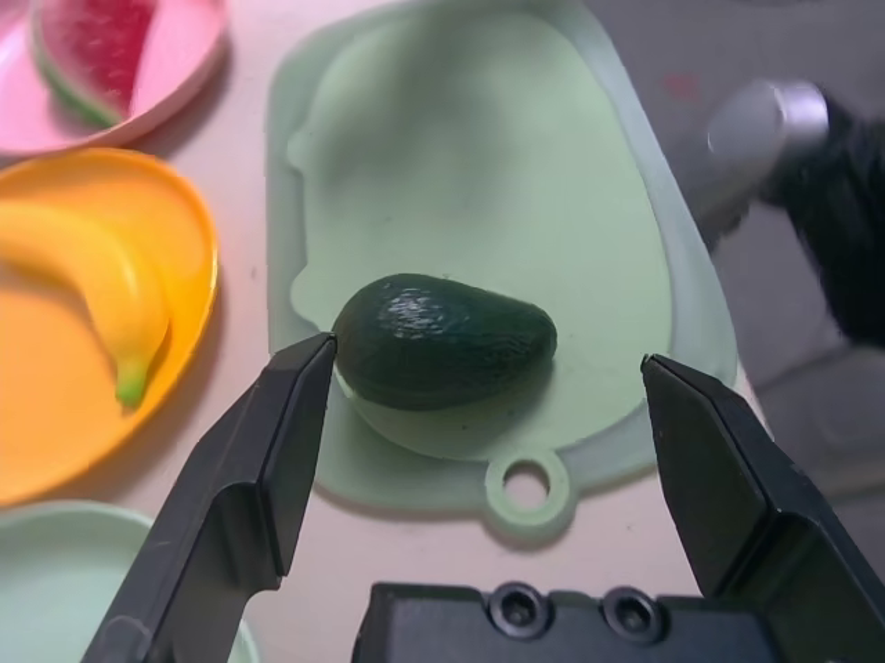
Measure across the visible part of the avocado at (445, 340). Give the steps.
Actual size ≈ 4.9 cm
Opposite edges: (445, 279), (445, 406)
Size in pixels = 406 − 279 = 127 px
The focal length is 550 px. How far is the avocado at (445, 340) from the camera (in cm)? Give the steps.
Distance from the camera = focal length × actual size ÷ size in pixels = 550 × 4.9 ÷ 127 = 21.2 cm
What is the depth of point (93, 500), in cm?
24.8
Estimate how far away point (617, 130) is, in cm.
29.6
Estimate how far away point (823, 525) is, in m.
0.073
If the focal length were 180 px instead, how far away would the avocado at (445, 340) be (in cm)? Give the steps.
Distance from the camera = focal length × actual size ÷ size in pixels = 180 × 4.9 ÷ 127 = 6.9 cm
